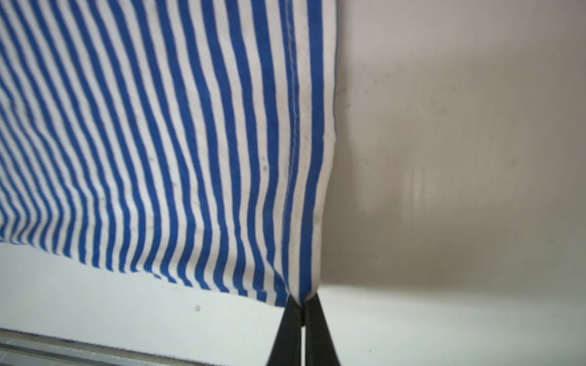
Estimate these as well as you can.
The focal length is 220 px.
**Question:** need distance the spot at pixel <523, 355> to the spot at pixel <518, 337>
Report lengths in cm. No need to be exact.
**Answer:** 1 centimetre.

**Question:** Depth to the spot at pixel <224, 52>, please.
A) 4 centimetres B) 7 centimetres
**Answer:** B

**Question:** how far is the spot at pixel <335, 232> from the spot at pixel <525, 356> in real life
A) 3 centimetres B) 10 centimetres C) 6 centimetres D) 18 centimetres
**Answer:** B

**Question:** Tell me the distance from the viewpoint to the spot at pixel <525, 356>.
A) 10 centimetres B) 17 centimetres
**Answer:** A

**Question:** Estimate how far from the lens the spot at pixel <335, 232> is.
A) 10 centimetres B) 6 centimetres
**Answer:** A

**Question:** Please compute the straight-line distance between the spot at pixel <138, 72> and the spot at pixel <224, 52>.
A) 3 centimetres B) 5 centimetres
**Answer:** A

**Question:** Say the depth of the spot at pixel <138, 72>.
A) 4 centimetres B) 5 centimetres C) 8 centimetres
**Answer:** C

